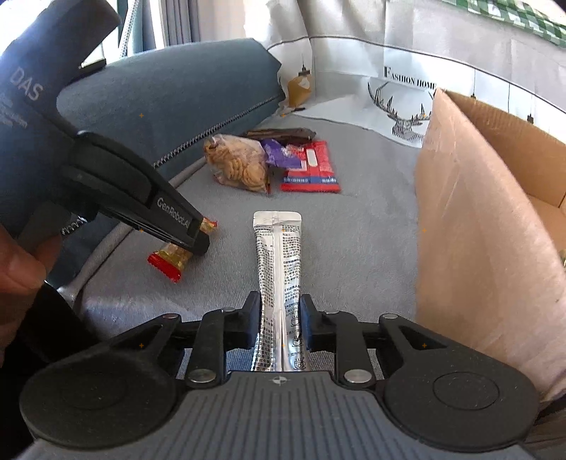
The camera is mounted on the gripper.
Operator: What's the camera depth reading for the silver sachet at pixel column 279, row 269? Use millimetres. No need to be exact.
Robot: The camera is separated from the silver sachet at pixel column 279, row 269 by 167 millimeters.
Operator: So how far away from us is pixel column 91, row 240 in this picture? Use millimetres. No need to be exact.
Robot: Seen from the camera, pixel column 91, row 240 lies at a depth of 213 millimeters.
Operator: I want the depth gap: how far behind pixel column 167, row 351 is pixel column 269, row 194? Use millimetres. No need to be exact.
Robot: The extra depth of pixel column 269, row 194 over pixel column 167, row 351 is 217 millimeters.
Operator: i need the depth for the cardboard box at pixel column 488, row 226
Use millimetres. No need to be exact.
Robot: The camera is separated from the cardboard box at pixel column 488, row 226 by 92 millimeters.
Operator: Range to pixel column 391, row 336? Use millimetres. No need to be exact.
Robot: Looking through the camera, pixel column 391, row 336 is about 75 millimeters away.
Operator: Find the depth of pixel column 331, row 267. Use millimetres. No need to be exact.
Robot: The depth of pixel column 331, row 267 is 216 millimeters.
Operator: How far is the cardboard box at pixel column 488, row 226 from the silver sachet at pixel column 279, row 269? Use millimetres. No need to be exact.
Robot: The direct distance between the cardboard box at pixel column 488, row 226 and the silver sachet at pixel column 279, row 269 works out to 123 millimeters.
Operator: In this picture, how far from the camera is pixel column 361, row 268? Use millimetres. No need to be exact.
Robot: Pixel column 361, row 268 has a depth from the camera of 214 millimeters.
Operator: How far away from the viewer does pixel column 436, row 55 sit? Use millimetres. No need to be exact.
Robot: Pixel column 436, row 55 sits 408 millimeters from the camera.
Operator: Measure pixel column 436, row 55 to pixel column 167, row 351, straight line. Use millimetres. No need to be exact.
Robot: A string stretched from pixel column 436, row 55 to pixel column 167, row 351 would measure 677 millimeters.
